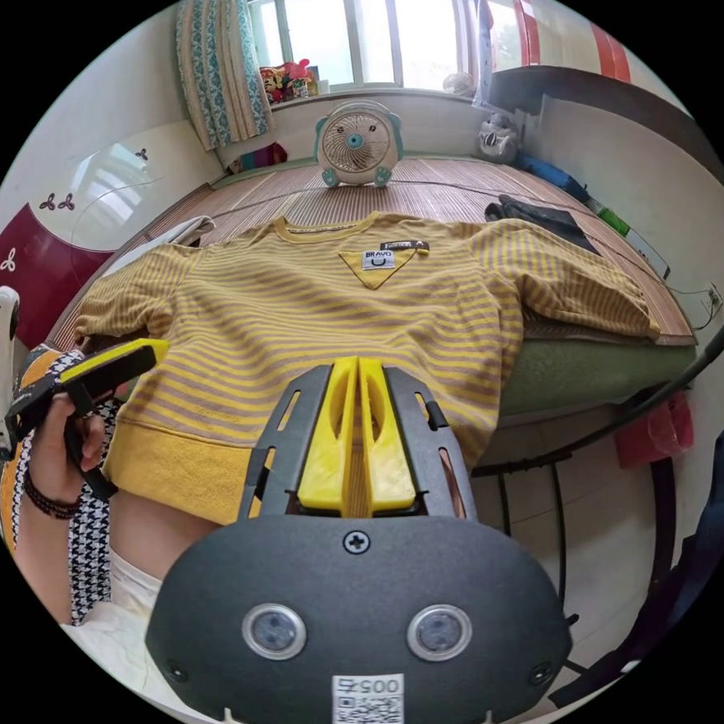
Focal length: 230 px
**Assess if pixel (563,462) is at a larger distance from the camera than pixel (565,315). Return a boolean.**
True

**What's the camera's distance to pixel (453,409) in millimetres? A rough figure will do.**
Approx. 210mm

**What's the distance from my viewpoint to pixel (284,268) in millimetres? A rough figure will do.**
Approx. 397mm

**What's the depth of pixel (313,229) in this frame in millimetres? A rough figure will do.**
Approx. 512mm

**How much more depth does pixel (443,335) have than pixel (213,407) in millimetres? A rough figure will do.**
Approx. 73mm

